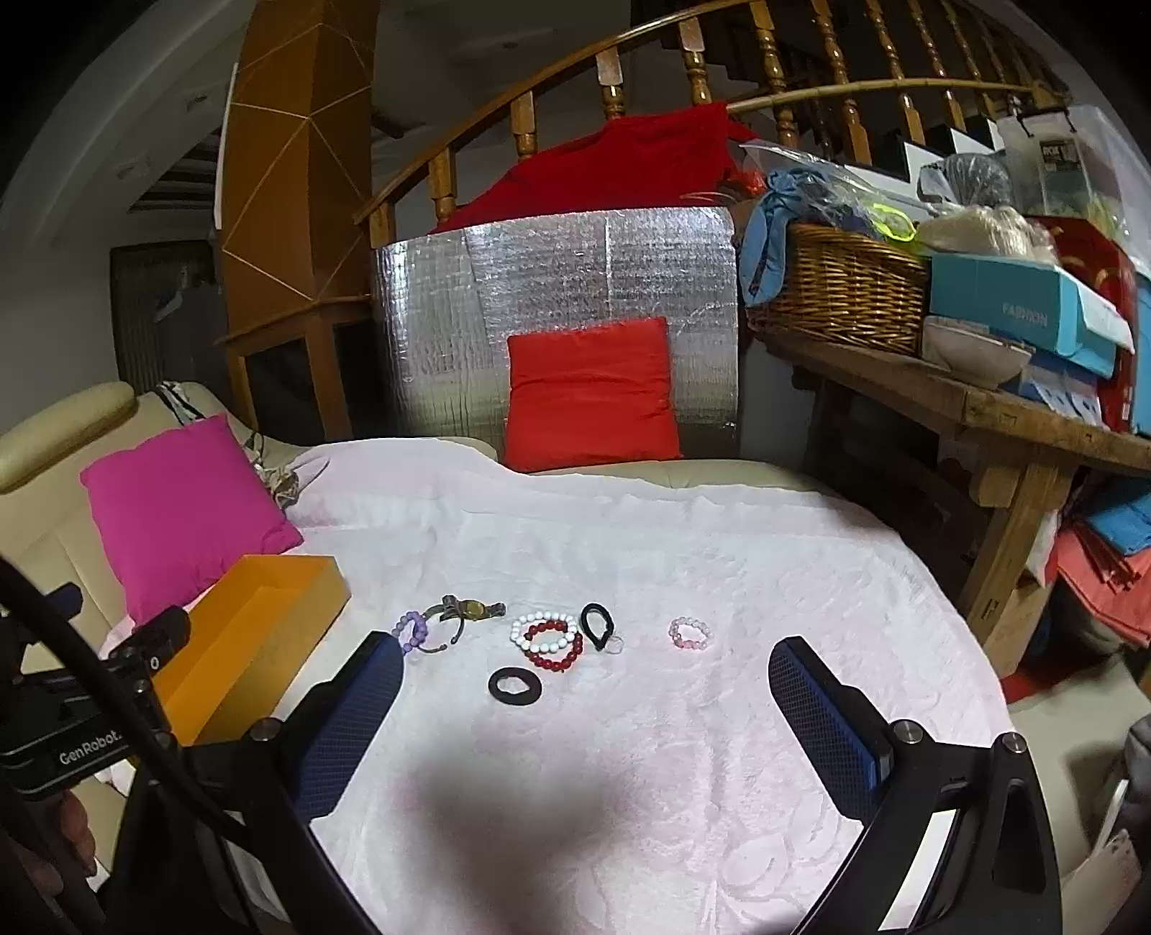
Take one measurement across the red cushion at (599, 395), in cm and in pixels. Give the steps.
Actual size ≈ 39.0 cm
Endpoints: (509, 406), (670, 387)
Size in pixels = √((670 − 509)² + (406 − 387)²) = 162 px
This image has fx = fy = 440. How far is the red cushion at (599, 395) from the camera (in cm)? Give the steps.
Distance from the camera = focal length × actual size ÷ size in pixels = 440 × 39.0 ÷ 162 = 105.9 cm
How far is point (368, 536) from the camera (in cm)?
69.6
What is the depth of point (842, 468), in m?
1.031
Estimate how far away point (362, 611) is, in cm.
49.8
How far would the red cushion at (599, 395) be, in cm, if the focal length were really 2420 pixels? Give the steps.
Distance from the camera = focal length × actual size ÷ size in pixels = 2420 × 39.0 ÷ 162 = 582.6 cm
